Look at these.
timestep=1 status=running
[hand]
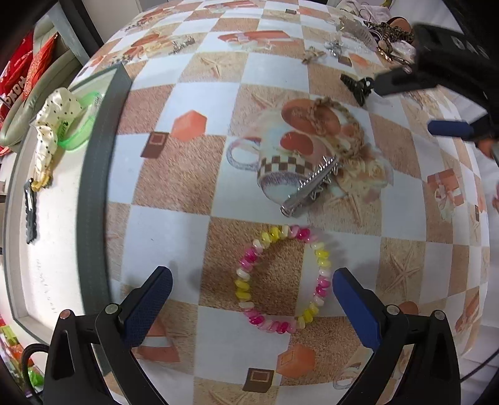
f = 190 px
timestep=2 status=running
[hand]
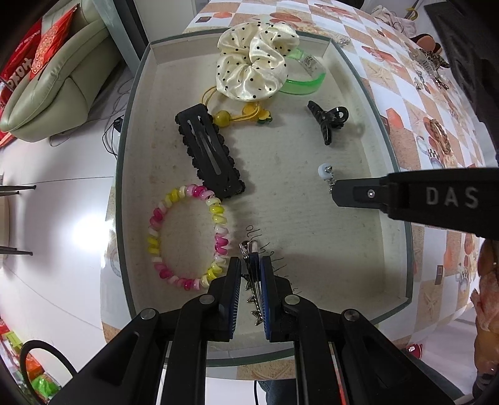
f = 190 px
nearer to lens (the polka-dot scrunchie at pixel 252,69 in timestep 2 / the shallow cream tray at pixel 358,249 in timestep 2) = polka-dot scrunchie
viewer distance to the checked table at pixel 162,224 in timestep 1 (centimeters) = 12.7
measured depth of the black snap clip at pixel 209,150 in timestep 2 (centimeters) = 13.4
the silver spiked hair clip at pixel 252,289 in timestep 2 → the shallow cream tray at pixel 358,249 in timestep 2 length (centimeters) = 9.4
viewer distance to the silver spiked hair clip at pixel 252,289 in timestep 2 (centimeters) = 12.6
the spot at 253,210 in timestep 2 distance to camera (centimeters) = 13.8
